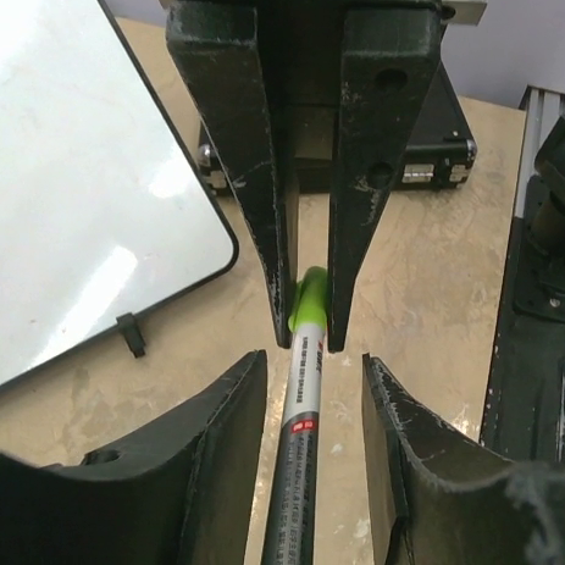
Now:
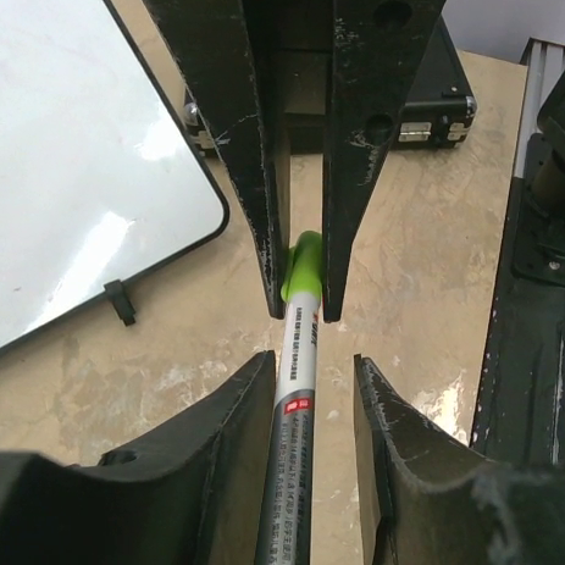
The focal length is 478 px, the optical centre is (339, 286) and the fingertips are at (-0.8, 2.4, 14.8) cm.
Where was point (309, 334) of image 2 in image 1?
[315, 361]
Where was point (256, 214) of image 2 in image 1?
[267, 250]
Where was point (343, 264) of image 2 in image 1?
[347, 298]
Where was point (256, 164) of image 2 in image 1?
[269, 204]
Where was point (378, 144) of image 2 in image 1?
[380, 188]
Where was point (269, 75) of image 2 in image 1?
[281, 126]
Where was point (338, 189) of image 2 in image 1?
[343, 228]
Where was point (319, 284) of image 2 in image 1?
[324, 316]
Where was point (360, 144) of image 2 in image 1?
[363, 188]
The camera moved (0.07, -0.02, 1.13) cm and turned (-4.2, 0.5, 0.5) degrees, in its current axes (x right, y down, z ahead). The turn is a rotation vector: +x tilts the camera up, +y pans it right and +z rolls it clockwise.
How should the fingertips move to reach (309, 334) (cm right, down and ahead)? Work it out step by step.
In image 1: (315, 361)
Lens distortion: small
Corrected for the turn = (315, 361) rotated by (4.2, -0.5, -0.5) degrees = (312, 326)
Parallax in y = 326 - 334 = -8 px, too small to triangulate
Depth ≈ 13.9 cm
Right of the camera = (x - centre x) · depth / focal length = (309 - 339) · 13.9 / 478 = -0.9 cm
Down from the camera = (y - centre y) · depth / focal length = (334 - 286) · 13.9 / 478 = 1.4 cm
Offset = (right, down, depth) - fingertips = (-0.9, 1.4, 13.9) - (-0.8, 2.4, 14.8) = (-0.1, -1.0, -0.9) cm
Would the fingertips close on that exact spot? maybe
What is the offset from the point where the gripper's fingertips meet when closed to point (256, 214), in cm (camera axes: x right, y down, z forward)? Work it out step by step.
In image 1: (267, 250)
Lens distortion: small
Corrected for the turn = (267, 250) rotated by (4.2, -0.5, -0.5) degrees = (262, 215)
Parallax in x = 262 - 256 = 6 px, too small to triangulate
Depth ≈ 14.6 cm
Right of the camera = (x - centre x) · depth / focal length = (256 - 339) · 14.6 / 478 = -2.5 cm
Down from the camera = (y - centre y) · depth / focal length = (214 - 286) · 14.6 / 478 = -2.2 cm
Offset = (right, down, depth) - fingertips = (-2.5, -2.2, 14.6) - (-0.8, 2.4, 14.8) = (-1.7, -4.6, -0.2) cm
Would the fingertips close on that exact spot? no
